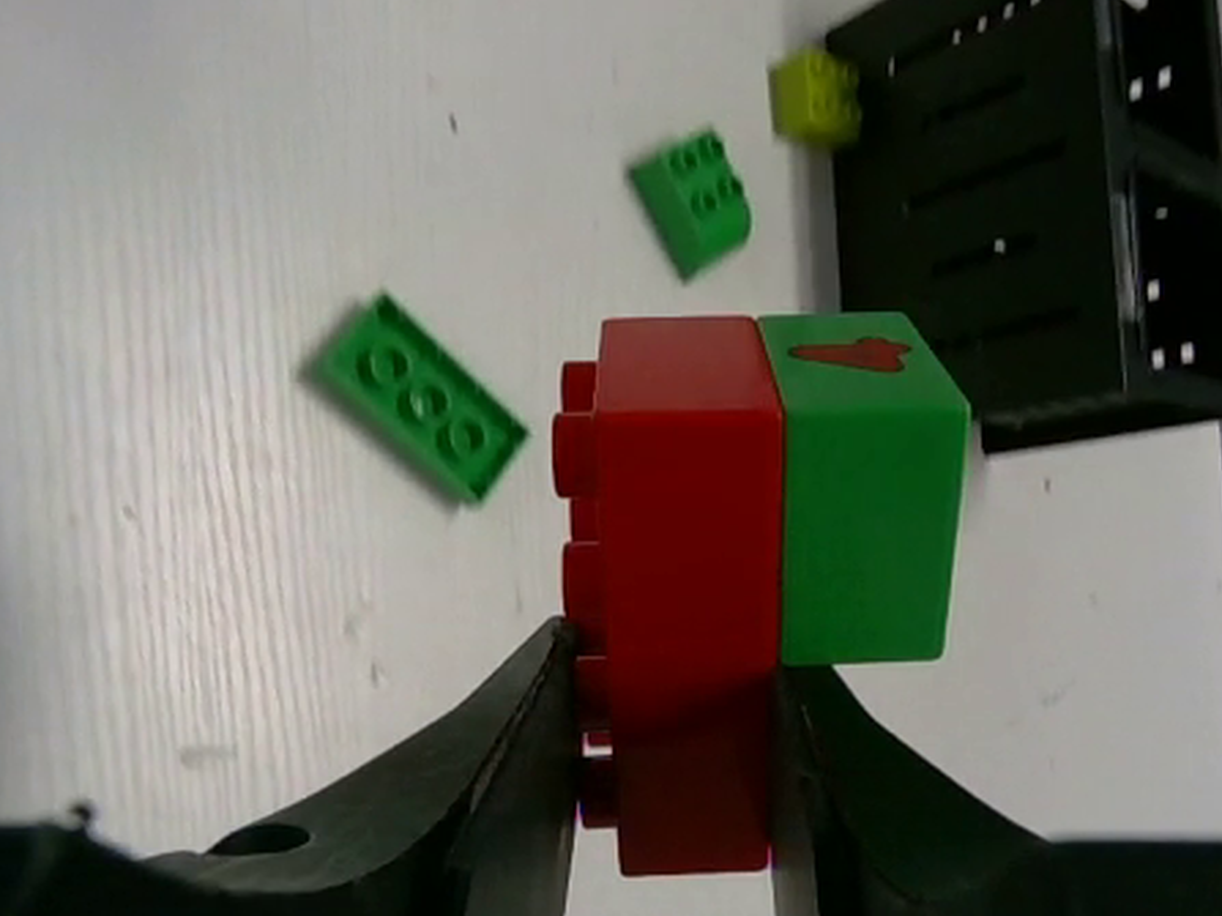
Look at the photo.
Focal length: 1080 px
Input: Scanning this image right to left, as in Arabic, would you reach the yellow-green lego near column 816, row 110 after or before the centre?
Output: before
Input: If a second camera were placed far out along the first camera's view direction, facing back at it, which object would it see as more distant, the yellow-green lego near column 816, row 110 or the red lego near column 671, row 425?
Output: the red lego
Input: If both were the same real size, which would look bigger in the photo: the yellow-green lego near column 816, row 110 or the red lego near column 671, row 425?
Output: the red lego
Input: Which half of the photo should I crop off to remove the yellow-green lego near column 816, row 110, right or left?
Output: right
